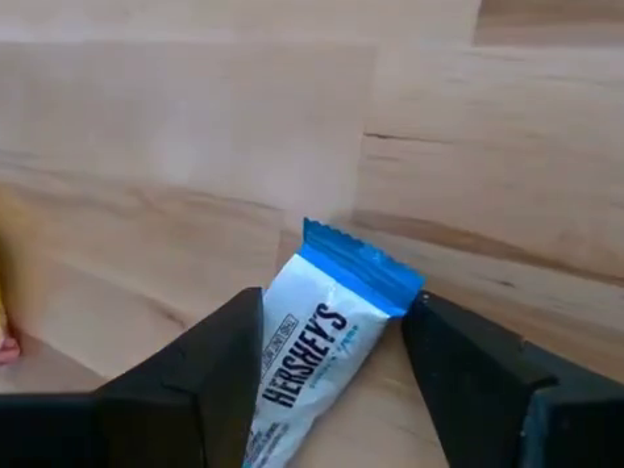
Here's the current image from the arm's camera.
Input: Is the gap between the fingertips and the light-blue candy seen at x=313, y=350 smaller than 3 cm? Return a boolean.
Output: true
